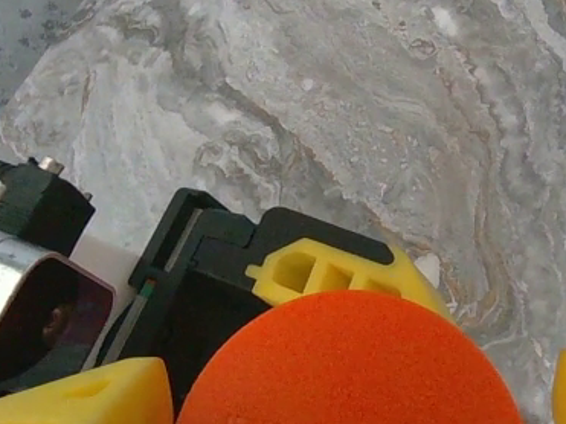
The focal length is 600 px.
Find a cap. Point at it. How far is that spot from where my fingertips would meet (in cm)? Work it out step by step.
Where the fingertips would meet: at (361, 381), depth ≈ 9.3 cm
Cap: at (350, 415), depth ≈ 7.7 cm
Ahead = object depth - fingertip depth = 7.7 - 9.3 = -1.6 cm
Right of the fingertips ≈ -0.2 cm
Down from the fingertips ≈ -0.2 cm
Distance = √(ahead² + right² + down²) = √((-1.6)² + (-0.2)² + (-0.2)²) = 1.6 cm
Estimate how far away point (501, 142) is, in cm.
37.1
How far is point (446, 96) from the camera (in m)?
0.402
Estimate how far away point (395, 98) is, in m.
0.420
